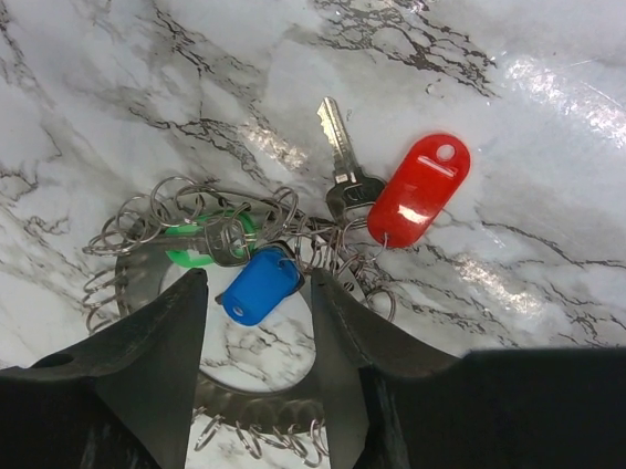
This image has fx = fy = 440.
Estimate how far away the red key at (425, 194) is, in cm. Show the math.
True size ≈ 2.1 cm
Endpoints: (395, 174), (442, 206)
Size in the image = √((442 - 395)² + (206 - 174)²) = 57 px
Distance from the camera = focal length · true size / size in the image = 440 · 2.1 / 57 = 16.2 cm
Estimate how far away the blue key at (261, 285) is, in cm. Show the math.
True size ≈ 2.2 cm
Endpoints: (246, 267), (278, 304)
Size in the image = √((278 - 246)² + (304 - 267)²) = 49 px
Distance from the camera = focal length · true size / size in the image = 440 · 2.2 / 49 = 19.8 cm
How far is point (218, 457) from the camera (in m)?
0.264
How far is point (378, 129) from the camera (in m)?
0.160
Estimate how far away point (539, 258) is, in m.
0.158
